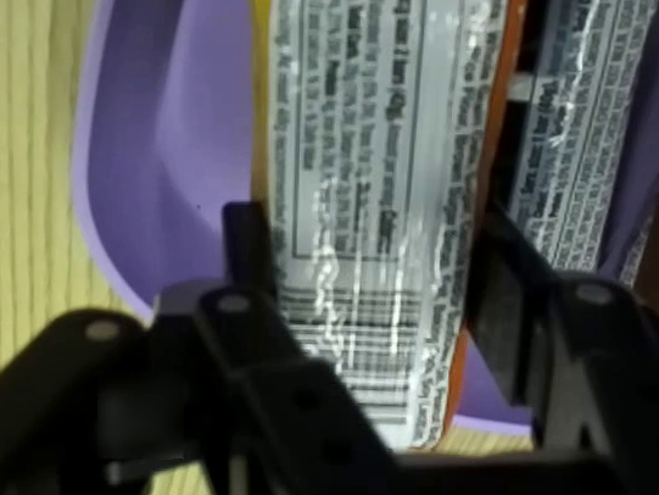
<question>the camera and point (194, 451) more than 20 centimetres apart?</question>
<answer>No.</answer>
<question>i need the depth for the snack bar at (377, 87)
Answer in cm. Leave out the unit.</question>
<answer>14.1</answer>
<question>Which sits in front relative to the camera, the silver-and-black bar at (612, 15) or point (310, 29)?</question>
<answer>point (310, 29)</answer>
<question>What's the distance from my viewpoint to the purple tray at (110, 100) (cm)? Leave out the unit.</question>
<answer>18.2</answer>
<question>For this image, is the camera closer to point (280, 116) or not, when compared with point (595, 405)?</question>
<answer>No.</answer>
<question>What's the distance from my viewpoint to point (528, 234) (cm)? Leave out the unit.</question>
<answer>21.0</answer>
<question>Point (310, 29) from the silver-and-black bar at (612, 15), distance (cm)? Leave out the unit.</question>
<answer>6.6</answer>
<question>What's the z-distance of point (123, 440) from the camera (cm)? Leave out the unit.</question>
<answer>11.7</answer>
